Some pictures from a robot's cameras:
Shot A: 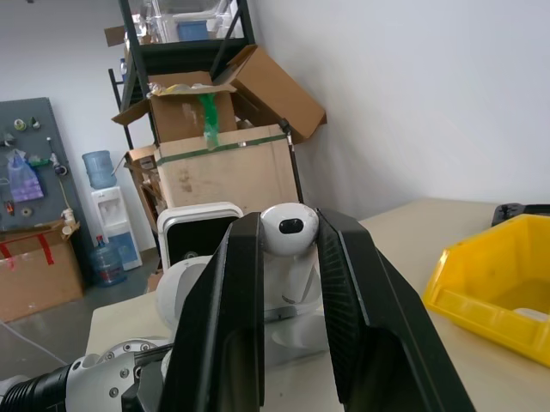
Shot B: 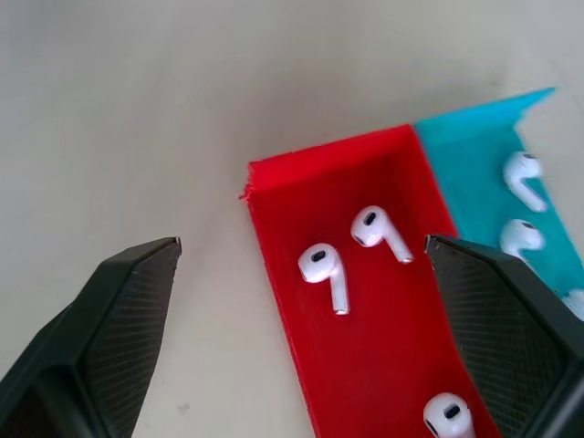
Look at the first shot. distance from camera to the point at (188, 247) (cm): 20.4
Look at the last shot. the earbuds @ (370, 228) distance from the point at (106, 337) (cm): 12.6
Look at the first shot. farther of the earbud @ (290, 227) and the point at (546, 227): point at (546, 227)
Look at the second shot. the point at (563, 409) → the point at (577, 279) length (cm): 16.0
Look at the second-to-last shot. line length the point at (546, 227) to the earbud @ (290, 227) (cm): 46.6
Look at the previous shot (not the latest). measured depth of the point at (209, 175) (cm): 98.7
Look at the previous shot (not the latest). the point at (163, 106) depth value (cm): 96.8
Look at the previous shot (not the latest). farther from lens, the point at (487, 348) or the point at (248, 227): point at (487, 348)
